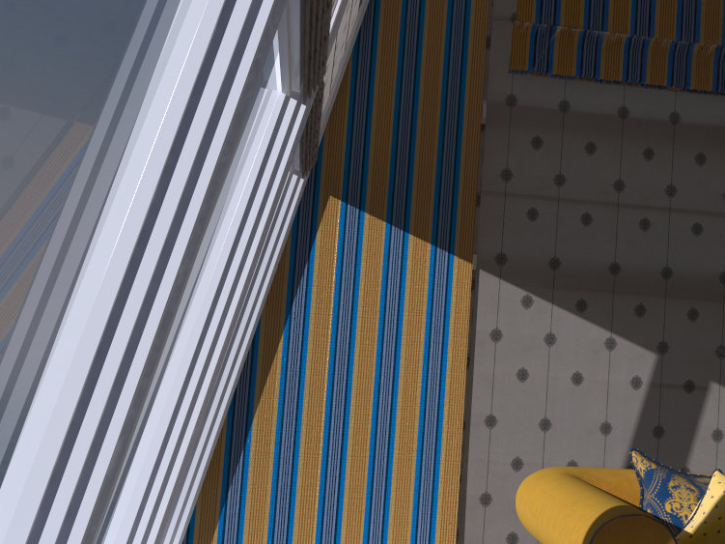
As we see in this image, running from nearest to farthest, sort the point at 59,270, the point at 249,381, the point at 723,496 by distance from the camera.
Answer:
the point at 723,496 < the point at 249,381 < the point at 59,270

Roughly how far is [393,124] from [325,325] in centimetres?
117

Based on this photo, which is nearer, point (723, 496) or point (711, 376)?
point (723, 496)

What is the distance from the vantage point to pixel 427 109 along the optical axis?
15.7 ft

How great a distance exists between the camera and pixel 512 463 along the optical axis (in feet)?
15.3

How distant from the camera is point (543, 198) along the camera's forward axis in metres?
4.81

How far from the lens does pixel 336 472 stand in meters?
4.57

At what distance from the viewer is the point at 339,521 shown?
455 cm

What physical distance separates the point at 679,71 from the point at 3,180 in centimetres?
1994

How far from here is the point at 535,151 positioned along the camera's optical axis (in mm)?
4832

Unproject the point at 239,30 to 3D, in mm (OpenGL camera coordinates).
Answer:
(-231, 455, -1640)

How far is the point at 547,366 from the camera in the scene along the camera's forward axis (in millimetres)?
4734

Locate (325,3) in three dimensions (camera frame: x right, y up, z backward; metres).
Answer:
(-0.10, 0.75, -2.42)

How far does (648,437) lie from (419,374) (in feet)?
4.45

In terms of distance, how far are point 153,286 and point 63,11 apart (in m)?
23.2

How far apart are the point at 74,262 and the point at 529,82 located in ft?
59.9

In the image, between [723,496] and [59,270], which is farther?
[59,270]

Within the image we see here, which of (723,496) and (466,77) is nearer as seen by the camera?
(723,496)

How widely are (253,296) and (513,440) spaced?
163 centimetres

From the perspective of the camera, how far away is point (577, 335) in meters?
4.76

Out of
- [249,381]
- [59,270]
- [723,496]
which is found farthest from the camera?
[59,270]

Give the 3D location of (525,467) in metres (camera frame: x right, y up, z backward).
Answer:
(0.90, -1.08, -4.68)

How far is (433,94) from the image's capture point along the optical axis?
4.78 metres
